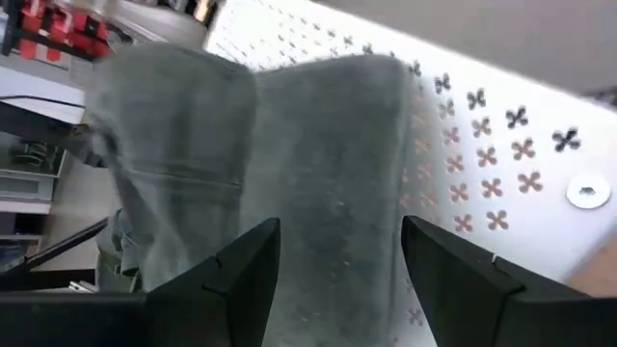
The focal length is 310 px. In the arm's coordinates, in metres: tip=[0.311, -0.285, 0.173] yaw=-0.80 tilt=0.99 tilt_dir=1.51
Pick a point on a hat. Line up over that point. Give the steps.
Hat: pixel (288, 173)
Where the gripper would land: (373, 233)
Error right in the image ~ -0.039 m
Error up in the image ~ 0.031 m
Image right, in the arm's axes = (cos(yaw), sin(yaw)) = (cos(-0.80), sin(-0.80)) = (0.697, -0.717)
Image up, in the arm's axes = (-sin(yaw), cos(yaw)) = (0.717, 0.697)
Move = error right * image right + error up * image up = -0.039 * (0.697, -0.717) + 0.031 * (0.717, 0.697) = (-0.005, 0.050) m
New position = tip + move = (0.311, -0.285) + (-0.005, 0.050) = (0.306, -0.235) m
Length of the move = sqrt((-0.005)**2 + 0.050**2) = 0.050 m
Already lined up (within 0.02 m)? 0.050 >= 0.02, so no
